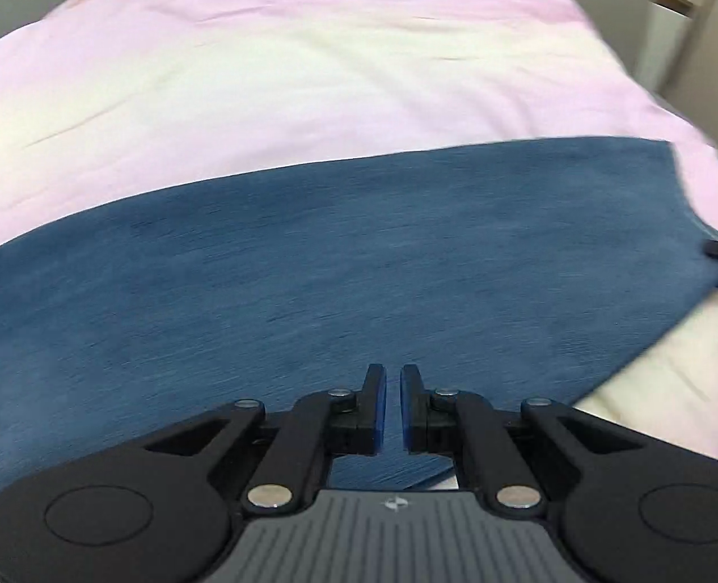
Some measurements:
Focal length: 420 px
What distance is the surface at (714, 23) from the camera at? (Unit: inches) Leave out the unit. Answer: 31.9
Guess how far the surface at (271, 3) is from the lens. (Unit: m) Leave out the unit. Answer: 0.523
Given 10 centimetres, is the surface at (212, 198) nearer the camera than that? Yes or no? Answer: No.
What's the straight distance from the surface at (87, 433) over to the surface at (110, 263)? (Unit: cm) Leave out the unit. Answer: 12.0
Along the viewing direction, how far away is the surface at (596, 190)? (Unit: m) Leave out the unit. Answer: 0.340
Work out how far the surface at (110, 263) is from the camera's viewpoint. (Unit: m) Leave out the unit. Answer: 0.263
